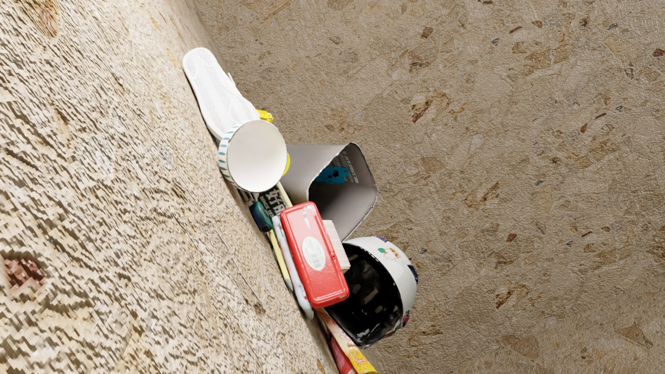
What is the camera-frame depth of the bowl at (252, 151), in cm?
88.6
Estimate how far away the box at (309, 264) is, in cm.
102.2
